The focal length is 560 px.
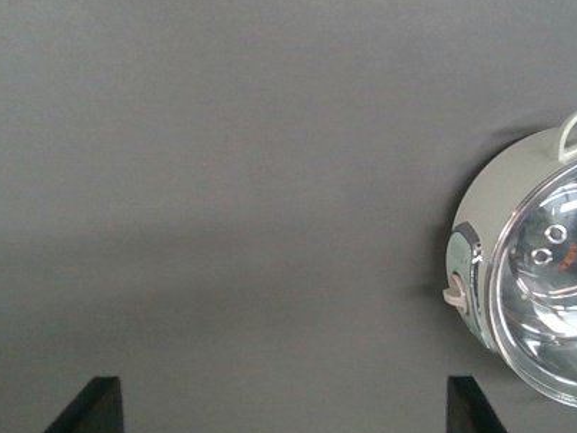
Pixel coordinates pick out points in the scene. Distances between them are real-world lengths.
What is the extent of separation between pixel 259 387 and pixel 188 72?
362 millimetres

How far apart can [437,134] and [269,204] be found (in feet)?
0.62

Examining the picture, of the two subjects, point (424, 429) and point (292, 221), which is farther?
point (424, 429)

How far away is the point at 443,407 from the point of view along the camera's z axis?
0.65 metres

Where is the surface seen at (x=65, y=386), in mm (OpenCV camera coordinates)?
(-259, 197, 655)

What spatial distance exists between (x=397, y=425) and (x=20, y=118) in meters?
0.54

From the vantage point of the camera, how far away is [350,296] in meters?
0.62

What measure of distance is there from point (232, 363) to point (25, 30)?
41.3cm

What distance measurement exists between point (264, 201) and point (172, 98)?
141 mm

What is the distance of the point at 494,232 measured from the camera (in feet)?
1.55

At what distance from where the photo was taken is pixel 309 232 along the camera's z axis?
597mm

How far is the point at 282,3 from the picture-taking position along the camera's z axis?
0.53 metres

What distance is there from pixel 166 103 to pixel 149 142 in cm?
4.4

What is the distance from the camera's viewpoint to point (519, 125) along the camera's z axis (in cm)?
55.9

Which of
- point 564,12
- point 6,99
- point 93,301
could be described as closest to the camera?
point 564,12

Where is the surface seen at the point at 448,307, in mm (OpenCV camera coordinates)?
(180, 102, 617)

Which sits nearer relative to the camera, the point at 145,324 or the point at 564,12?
the point at 564,12

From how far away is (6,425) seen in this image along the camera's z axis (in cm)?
67.2

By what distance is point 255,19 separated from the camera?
1.766 ft

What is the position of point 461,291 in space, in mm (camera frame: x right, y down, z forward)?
(163, 71, 518)

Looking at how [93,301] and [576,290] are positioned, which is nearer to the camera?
[576,290]

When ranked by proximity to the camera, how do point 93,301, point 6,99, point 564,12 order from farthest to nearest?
point 93,301 → point 6,99 → point 564,12

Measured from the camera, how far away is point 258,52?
0.55 metres
